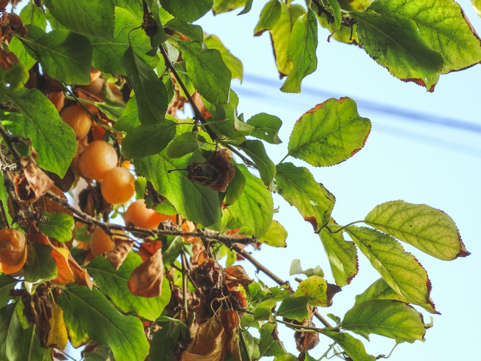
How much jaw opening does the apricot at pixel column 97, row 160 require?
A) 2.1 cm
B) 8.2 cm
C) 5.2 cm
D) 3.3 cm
D) 3.3 cm
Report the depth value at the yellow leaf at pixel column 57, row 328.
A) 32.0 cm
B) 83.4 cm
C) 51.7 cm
C) 51.7 cm
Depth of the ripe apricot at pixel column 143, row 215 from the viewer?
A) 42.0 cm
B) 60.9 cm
B) 60.9 cm
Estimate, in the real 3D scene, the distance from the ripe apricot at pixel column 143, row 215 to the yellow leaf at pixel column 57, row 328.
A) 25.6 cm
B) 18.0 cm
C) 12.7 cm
C) 12.7 cm
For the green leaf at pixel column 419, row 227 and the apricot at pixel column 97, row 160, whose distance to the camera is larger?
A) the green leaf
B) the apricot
B) the apricot
